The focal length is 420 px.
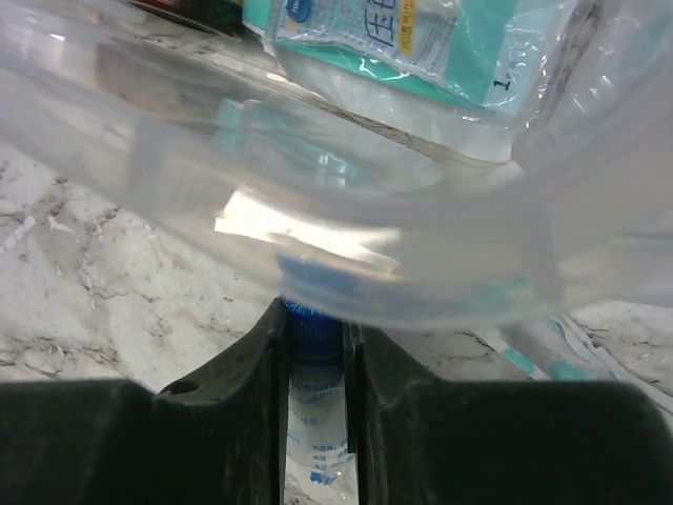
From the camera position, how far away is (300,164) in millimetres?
159

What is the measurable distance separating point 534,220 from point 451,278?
32 millimetres

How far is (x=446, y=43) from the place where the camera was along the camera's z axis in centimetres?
9.9

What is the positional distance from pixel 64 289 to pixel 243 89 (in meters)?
0.157

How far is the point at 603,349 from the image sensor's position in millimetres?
131

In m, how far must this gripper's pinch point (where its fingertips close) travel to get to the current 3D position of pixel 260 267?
0.040

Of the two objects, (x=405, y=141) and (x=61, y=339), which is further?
(x=61, y=339)

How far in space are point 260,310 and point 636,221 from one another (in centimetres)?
14.1

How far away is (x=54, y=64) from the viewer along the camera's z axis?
7.84 inches

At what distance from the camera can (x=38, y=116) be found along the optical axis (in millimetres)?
210

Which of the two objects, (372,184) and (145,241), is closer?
(372,184)

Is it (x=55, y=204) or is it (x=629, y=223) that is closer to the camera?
(x=629, y=223)

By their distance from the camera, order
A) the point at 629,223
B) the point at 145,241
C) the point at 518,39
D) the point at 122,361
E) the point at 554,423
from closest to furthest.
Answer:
the point at 554,423 < the point at 518,39 < the point at 629,223 < the point at 145,241 < the point at 122,361

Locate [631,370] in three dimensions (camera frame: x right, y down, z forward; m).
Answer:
(0.094, 0.037, 0.132)

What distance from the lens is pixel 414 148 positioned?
0.144 m

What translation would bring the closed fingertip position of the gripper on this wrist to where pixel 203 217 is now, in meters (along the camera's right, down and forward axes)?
(-0.053, -0.035, 0.034)

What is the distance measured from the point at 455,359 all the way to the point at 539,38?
106mm

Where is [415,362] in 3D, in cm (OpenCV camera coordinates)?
(1.7, 2.3, 8.9)

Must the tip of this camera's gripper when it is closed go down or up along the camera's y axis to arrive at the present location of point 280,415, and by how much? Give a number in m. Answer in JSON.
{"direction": "down", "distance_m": 0.029}

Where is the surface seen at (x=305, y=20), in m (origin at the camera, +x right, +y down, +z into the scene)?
(-0.009, -0.066, 0.116)

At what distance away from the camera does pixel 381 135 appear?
0.147 m

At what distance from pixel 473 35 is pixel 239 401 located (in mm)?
93

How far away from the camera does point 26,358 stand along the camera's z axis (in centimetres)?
25.5

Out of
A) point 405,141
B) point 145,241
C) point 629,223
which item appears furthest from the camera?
point 145,241

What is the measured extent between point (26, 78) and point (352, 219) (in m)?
0.191

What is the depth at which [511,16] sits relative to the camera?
0.091 meters

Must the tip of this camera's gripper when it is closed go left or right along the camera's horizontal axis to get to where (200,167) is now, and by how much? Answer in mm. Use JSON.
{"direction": "left", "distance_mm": 53}
